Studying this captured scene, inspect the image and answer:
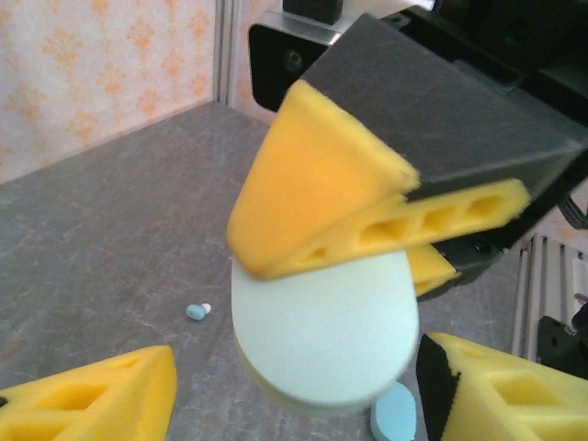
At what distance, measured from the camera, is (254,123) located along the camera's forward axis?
0.786 metres

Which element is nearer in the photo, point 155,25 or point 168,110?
point 155,25

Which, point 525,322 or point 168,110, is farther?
point 168,110

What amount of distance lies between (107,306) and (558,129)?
1.431 feet

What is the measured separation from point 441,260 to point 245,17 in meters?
0.782

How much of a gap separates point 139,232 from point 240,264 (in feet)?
1.506

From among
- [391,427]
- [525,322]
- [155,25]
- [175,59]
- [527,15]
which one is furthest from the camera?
[175,59]

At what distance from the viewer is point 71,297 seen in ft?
1.328

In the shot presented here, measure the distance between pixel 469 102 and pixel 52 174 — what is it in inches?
24.79

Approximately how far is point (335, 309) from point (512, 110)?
0.053 m

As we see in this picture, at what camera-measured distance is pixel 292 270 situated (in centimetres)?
7.6

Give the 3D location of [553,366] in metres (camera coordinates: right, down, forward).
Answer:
(0.319, 0.175, 0.433)

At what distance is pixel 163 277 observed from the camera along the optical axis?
1.470ft

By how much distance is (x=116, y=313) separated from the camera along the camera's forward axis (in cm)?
40.0

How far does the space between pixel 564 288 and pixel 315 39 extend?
62.4 cm

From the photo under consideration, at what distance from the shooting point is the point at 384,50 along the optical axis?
3.19 inches

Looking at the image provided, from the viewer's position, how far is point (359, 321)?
0.076m

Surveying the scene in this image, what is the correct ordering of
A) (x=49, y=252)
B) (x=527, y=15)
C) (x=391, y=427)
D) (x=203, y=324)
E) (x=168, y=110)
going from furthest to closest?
(x=168, y=110)
(x=49, y=252)
(x=203, y=324)
(x=391, y=427)
(x=527, y=15)

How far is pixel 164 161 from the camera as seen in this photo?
2.065ft

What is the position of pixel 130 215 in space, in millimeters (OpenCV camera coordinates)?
(-227, -9, 516)

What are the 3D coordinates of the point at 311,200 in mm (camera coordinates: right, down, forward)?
(4, -4, 70)

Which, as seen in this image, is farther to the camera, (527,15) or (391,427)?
(391,427)

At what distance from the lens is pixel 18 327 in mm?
369
